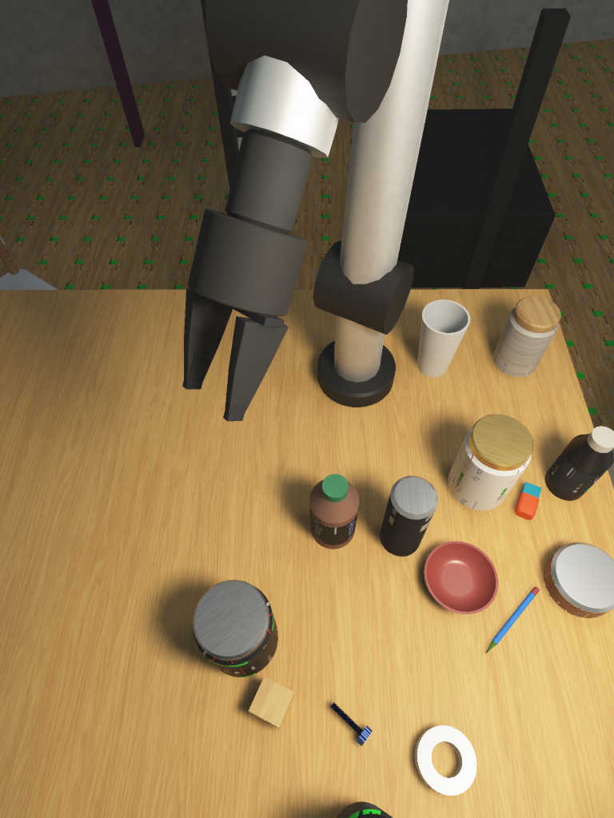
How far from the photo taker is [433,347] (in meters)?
0.786

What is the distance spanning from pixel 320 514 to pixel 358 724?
0.231 metres

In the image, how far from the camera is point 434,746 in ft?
1.841

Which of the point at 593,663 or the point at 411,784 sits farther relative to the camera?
the point at 593,663

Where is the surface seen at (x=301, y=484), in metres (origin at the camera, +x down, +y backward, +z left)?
(0.106, -0.753, 0.007)

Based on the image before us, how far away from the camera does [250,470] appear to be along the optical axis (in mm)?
767

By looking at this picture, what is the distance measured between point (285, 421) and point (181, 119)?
2.897 m

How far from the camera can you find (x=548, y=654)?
0.625 meters

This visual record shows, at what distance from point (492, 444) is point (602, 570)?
0.204 m

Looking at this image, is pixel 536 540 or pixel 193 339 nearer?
pixel 193 339

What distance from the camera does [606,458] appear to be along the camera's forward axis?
25.66 inches

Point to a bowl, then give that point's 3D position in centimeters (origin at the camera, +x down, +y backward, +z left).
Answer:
(461,577), at (21.3, -67.2, -19.5)

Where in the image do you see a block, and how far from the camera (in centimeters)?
[272, 703], 57.1 centimeters

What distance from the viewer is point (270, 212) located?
368mm

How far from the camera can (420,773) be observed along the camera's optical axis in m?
0.556

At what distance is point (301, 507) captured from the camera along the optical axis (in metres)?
0.733

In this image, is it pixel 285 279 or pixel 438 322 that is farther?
pixel 438 322

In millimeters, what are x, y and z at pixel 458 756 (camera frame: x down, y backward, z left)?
(370, -569, -161)

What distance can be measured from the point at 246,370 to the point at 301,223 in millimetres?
2294
